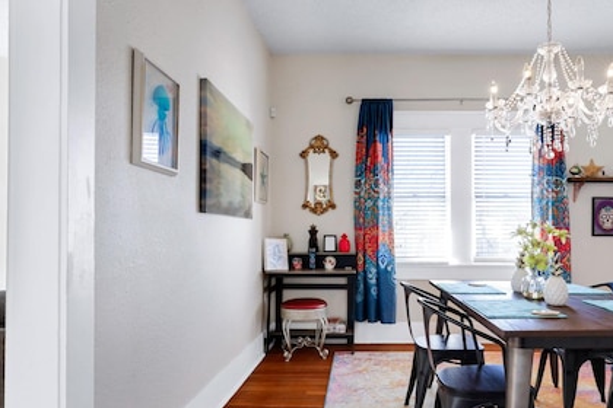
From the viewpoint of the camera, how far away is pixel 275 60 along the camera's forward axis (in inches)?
200

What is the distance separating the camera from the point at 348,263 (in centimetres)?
473

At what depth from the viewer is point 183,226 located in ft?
8.42

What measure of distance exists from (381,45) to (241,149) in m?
2.01

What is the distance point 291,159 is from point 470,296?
2.84 m

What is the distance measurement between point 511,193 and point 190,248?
3463 millimetres

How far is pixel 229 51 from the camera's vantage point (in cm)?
355

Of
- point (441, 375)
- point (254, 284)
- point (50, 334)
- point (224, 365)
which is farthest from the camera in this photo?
point (254, 284)

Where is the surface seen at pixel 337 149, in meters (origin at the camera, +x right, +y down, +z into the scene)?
(0.35, -0.57, 4.91)

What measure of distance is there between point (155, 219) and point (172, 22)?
1.03 metres

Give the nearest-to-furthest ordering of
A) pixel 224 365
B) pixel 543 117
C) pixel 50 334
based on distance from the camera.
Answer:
1. pixel 50 334
2. pixel 543 117
3. pixel 224 365

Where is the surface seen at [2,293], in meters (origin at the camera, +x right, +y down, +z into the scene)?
(-1.07, 0.33, 1.78)

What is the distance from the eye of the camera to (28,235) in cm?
157

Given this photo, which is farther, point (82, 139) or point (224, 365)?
point (224, 365)

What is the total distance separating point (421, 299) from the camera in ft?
7.88

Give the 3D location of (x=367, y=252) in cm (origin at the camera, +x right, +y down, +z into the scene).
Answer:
(63, 50, 462)

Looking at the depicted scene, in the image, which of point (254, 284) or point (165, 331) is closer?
point (165, 331)

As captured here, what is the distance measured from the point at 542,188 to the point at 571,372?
2.49 meters

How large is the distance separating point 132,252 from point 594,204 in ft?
14.8

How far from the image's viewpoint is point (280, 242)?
4.62 metres

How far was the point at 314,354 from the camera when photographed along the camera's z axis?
4.32 m

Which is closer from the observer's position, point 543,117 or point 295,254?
point 543,117

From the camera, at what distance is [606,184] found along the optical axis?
4.51 m
